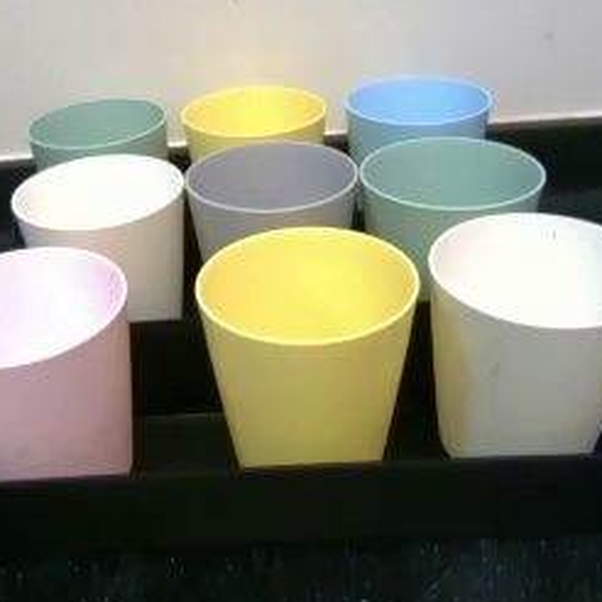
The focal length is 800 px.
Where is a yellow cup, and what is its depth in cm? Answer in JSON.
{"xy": [307, 289], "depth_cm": 32.0}
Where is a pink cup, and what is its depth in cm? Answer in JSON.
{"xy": [18, 334], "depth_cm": 32.3}
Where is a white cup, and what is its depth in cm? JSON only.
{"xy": [546, 280], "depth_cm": 31.8}
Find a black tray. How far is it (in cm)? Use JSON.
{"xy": [187, 500], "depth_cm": 28.4}
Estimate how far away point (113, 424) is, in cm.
29.8
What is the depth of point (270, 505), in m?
0.285
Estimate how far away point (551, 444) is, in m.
0.288
